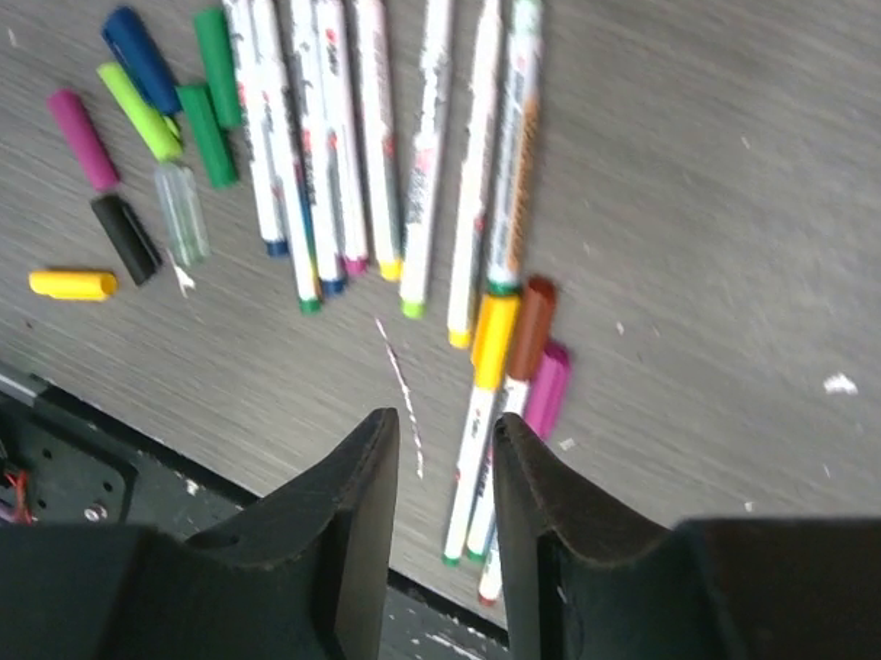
From the fingertips, the distance to the yellow cap at x=498, y=312 comes to 10.3 centimetres.
Projected onto the approach axis, the distance from the fingertips to the purple cap at x=66, y=105 comes to 16.5 centimetres.
The left-right offset of the purple cap at x=66, y=105 with respect to the end effector is 15.9 centimetres to the left.
